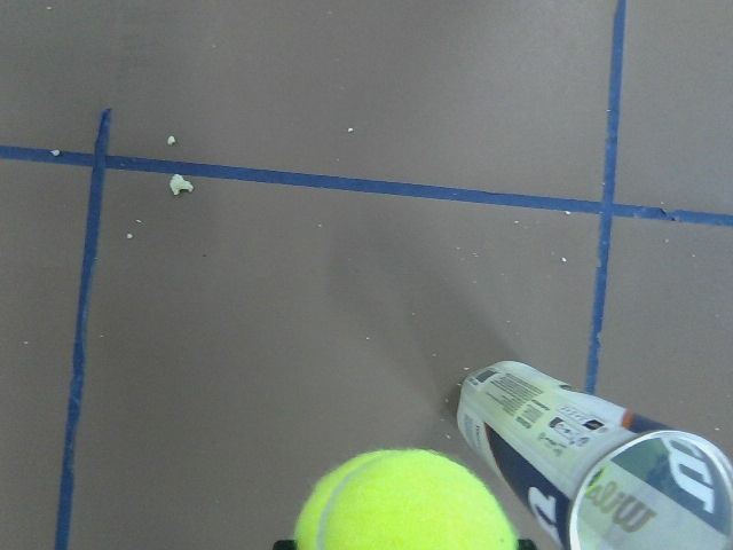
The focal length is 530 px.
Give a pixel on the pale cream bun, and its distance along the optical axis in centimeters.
Not in frame
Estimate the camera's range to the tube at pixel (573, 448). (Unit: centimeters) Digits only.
24.3
